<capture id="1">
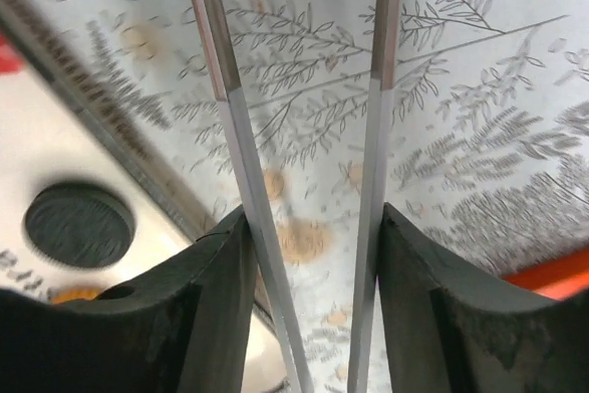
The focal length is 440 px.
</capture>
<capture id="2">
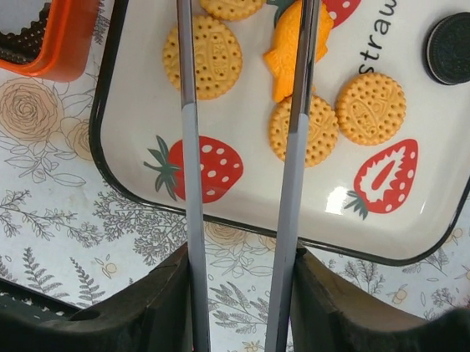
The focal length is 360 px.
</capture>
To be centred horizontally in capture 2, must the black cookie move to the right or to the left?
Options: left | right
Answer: left
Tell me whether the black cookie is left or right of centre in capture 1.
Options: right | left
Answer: left
